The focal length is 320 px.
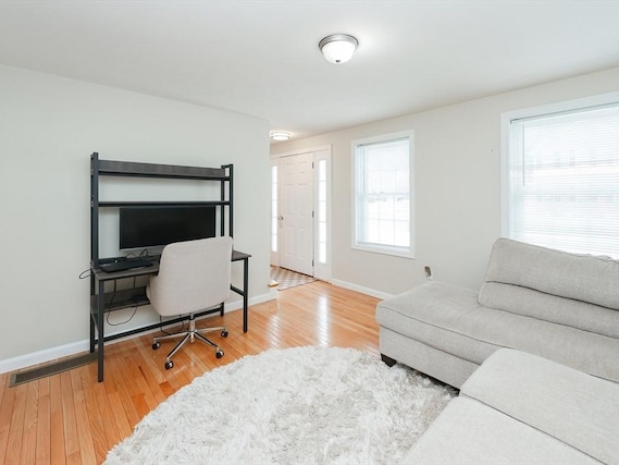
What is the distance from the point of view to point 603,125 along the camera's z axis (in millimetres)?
2632

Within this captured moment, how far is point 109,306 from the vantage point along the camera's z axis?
2455mm

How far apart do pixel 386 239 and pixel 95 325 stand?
3341 mm

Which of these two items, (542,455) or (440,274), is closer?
(542,455)

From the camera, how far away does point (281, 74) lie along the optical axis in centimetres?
259

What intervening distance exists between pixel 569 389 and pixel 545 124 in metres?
2.47

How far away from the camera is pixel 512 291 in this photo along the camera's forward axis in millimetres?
2267

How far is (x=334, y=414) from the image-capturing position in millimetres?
1883

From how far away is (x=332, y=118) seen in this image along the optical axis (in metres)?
3.97

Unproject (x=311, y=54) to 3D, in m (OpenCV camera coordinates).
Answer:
(0.01, -1.25, 2.26)

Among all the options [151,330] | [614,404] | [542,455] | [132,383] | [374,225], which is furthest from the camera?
[374,225]

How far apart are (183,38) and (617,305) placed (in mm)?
3077

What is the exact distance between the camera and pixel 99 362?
2.26m

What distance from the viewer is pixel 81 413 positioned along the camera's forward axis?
6.38 ft

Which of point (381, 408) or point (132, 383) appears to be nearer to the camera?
point (381, 408)

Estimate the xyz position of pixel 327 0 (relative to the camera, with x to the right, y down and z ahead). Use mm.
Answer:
(96, -1204, 1668)

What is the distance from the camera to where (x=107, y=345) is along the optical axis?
287cm

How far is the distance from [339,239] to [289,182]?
58.6 inches

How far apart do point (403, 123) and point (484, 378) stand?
3.18 meters

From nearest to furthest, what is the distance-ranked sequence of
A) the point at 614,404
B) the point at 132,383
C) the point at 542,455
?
the point at 542,455 < the point at 614,404 < the point at 132,383

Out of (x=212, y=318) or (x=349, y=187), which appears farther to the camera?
(x=349, y=187)

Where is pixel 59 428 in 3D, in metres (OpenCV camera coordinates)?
(-1.43, 1.12, 1.82)

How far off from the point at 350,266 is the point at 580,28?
335cm
